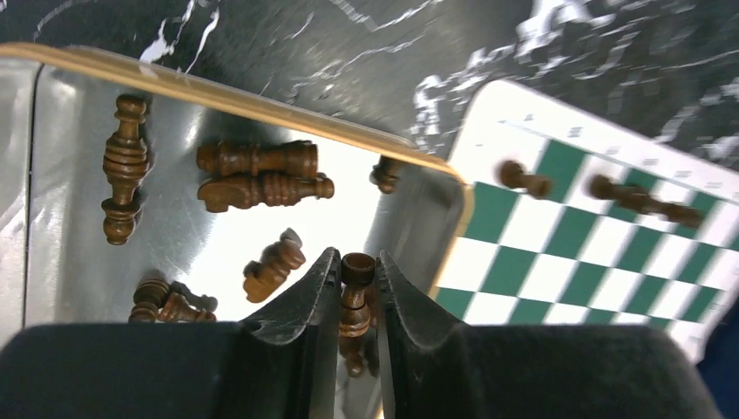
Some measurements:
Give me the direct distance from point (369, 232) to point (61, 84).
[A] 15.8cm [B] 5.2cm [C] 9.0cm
[A]
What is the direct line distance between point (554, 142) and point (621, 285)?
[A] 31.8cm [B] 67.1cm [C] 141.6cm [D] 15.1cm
[D]
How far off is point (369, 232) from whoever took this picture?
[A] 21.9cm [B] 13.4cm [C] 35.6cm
[A]
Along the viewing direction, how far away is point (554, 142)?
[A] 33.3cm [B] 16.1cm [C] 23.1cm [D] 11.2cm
[C]
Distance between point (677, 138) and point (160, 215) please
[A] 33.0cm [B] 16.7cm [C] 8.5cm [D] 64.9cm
[A]
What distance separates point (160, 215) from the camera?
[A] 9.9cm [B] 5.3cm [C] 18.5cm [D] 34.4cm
[C]
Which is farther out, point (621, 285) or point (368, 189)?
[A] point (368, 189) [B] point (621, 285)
[B]
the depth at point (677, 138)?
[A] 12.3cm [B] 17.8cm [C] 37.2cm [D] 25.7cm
[D]
